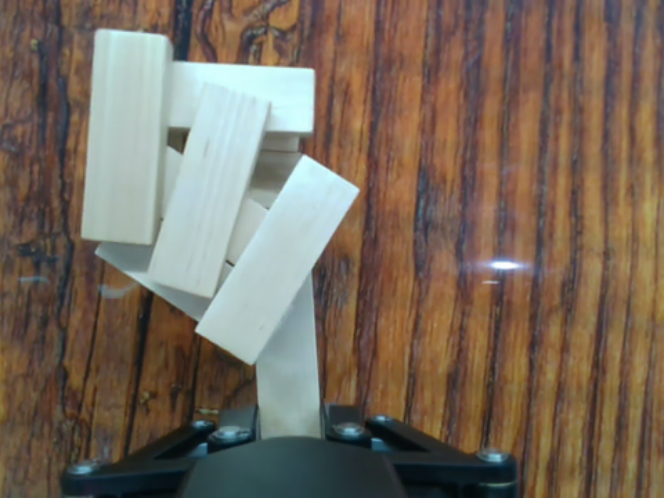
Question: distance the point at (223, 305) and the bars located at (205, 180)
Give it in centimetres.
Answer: 4.6 centimeters.

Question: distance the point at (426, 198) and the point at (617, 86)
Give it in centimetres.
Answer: 11.6 centimeters.

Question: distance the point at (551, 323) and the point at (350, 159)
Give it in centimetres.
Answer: 13.5 centimeters.

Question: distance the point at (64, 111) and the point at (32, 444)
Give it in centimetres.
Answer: 16.6 centimeters.

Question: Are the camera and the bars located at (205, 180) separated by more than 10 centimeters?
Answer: Yes.

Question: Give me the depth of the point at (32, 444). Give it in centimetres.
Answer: 30.6 centimeters.

